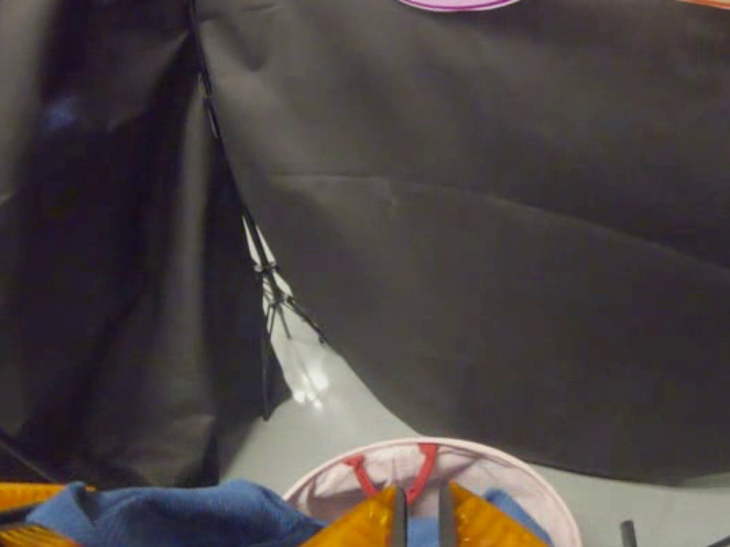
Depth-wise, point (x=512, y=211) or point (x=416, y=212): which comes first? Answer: The closer one is point (x=512, y=211).
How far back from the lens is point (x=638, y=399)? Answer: 52.3 centimeters.
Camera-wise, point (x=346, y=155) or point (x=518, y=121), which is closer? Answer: It looks like point (x=518, y=121) is nearer.
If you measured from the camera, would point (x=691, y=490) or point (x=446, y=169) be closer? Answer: Going with point (x=446, y=169).
